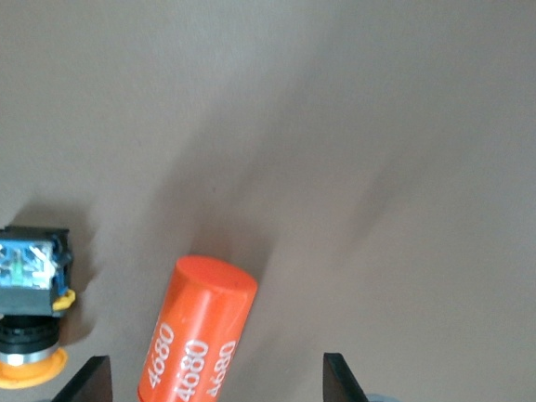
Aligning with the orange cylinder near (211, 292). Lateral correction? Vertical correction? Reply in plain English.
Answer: Lining up the fingers on the orange cylinder means moving them 4 mm left and 29 mm up.
